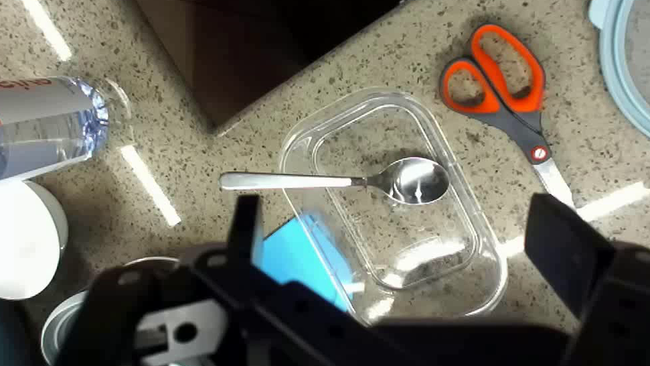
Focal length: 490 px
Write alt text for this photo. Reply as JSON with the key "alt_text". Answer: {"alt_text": "A metal spoon resting across a clear container on a speckled countertop, with orange-handled scissors nearby and dark gripper parts in the foreground."}
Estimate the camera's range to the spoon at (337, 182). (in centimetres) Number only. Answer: 39.4
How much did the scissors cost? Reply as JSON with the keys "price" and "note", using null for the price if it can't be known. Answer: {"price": null, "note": "The photo doesn't show what the scissors cost, so I can't tell."}
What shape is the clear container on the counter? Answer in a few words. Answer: A rectangle with rounded corners
